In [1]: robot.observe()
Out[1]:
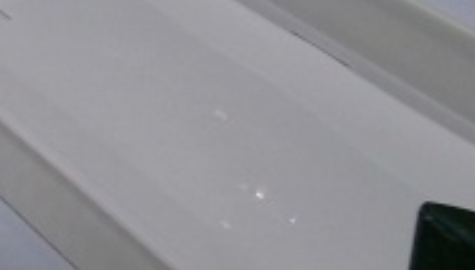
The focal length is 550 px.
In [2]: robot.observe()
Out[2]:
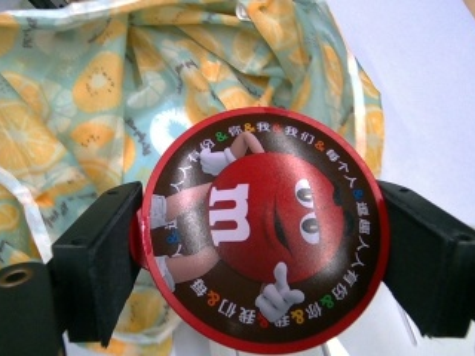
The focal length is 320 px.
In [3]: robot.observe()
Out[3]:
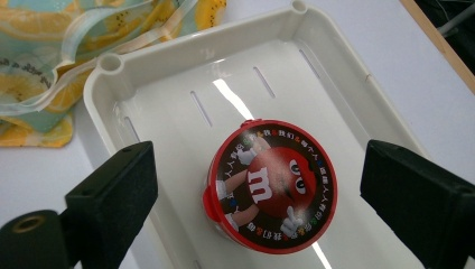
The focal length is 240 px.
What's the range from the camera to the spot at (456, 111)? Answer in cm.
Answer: 27.4cm
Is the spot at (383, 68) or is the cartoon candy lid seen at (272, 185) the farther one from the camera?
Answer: the spot at (383, 68)
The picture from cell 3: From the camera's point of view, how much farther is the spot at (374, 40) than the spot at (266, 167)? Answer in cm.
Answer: 16.3cm
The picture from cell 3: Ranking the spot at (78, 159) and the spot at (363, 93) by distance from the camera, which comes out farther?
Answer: the spot at (363, 93)
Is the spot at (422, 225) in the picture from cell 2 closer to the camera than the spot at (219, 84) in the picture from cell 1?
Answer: yes
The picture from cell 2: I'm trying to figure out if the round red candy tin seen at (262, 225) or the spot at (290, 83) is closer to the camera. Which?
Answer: the round red candy tin seen at (262, 225)
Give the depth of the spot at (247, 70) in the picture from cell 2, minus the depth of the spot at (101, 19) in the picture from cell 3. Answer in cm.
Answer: 12.0cm
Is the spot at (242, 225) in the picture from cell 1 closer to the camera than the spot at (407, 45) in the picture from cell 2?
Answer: yes
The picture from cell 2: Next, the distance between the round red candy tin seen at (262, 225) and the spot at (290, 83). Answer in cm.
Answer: 21.0cm
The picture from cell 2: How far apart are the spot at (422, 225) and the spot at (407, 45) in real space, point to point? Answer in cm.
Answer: 33.1cm
